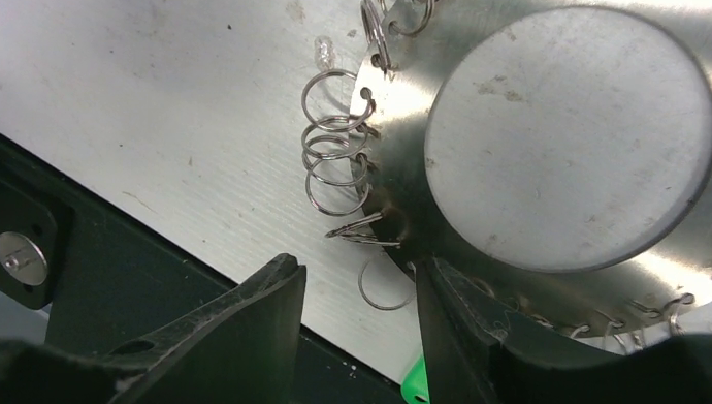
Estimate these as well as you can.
In this image, the depth of pixel (x=85, y=129) is roughly 195 mm.
Measured from the camera, pixel (x=154, y=93) is 179 mm away.
The distance between the camera and pixel (x=267, y=179) comes out to 178 mm.
The z-distance from the camera to pixel (x=376, y=256) is 178 mm.
The distance between the camera and pixel (x=433, y=238) comes out to 167 mm.
